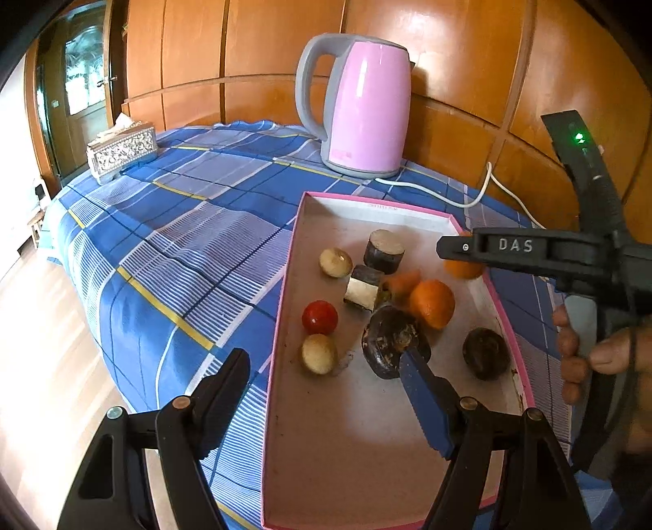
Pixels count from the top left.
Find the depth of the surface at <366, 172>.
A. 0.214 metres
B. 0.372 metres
B
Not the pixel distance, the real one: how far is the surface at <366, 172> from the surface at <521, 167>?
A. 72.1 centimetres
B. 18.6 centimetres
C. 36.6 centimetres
C
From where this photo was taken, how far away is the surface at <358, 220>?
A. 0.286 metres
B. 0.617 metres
A
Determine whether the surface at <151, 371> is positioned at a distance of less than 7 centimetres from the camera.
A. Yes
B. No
B
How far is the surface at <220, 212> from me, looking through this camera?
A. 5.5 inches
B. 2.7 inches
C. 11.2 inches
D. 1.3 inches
C
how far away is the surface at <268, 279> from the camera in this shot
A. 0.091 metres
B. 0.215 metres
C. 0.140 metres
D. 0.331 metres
B
